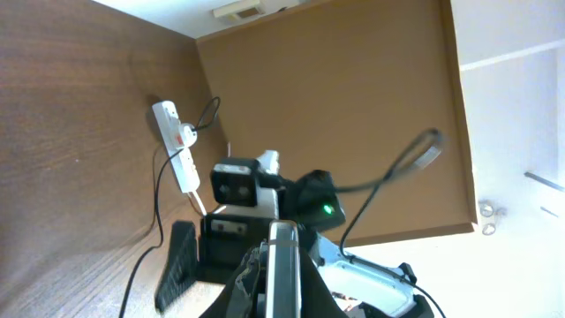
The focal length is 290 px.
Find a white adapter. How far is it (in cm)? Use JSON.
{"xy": [179, 135], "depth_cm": 59.7}
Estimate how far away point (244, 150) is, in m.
1.028
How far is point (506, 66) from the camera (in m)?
2.282
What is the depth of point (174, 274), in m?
0.236
